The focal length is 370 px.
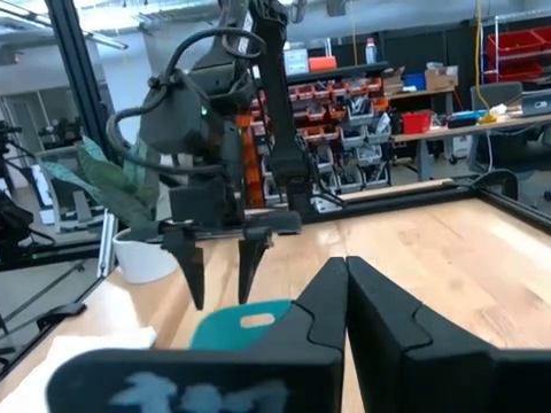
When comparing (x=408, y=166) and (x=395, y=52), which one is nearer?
(x=408, y=166)

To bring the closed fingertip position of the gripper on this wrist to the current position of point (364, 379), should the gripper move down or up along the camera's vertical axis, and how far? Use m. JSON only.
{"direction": "down", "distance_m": 0.019}

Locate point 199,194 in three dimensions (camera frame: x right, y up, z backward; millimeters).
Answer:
(-68, 11, -345)

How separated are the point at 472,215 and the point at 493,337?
0.34 metres

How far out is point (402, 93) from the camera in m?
3.32

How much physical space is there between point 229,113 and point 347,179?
1.99 metres

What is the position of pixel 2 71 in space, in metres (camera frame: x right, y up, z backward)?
(-3.012, 1.498, -4.437)

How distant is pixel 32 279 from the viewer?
296.2 centimetres

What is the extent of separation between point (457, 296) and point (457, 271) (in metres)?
0.06

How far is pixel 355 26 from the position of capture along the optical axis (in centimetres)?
379.2

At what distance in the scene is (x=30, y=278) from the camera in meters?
2.99

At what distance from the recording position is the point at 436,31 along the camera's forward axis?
11.795ft

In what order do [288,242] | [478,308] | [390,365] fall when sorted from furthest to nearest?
[288,242], [478,308], [390,365]

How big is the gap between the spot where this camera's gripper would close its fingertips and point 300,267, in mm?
455

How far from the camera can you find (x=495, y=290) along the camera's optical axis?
0.40m

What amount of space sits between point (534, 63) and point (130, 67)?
443.3 cm

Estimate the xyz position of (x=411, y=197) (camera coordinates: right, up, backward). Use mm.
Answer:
(272, 17, -728)

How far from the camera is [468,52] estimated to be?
11.679ft

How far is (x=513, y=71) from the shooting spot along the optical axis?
11.394 feet

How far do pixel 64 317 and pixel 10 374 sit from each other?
0.12 meters

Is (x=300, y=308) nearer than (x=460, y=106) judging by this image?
Yes

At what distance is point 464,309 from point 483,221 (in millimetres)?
259

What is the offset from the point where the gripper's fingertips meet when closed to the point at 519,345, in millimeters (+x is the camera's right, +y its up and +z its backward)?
(200, -107, -210)

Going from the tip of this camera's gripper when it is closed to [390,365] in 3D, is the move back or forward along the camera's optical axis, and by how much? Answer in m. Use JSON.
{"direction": "back", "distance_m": 0.045}

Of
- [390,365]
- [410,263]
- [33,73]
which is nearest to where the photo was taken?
[390,365]

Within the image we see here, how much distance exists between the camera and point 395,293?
0.08m

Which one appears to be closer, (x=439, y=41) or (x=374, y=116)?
(x=374, y=116)
